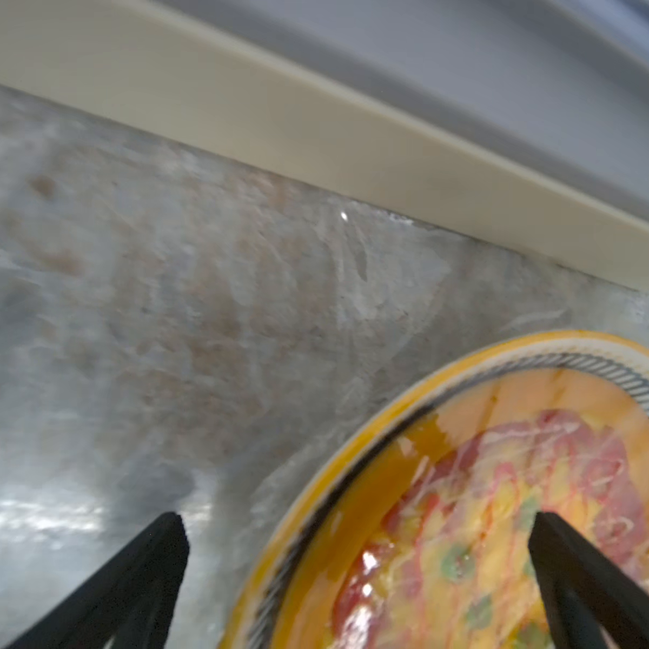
Relative to the gripper, how far over to the left or right is the plate located at (559, 422)? -> Right 69 mm
Along the approach direction, how far is the plate located at (559, 422) past the fingertips? -> 40 mm
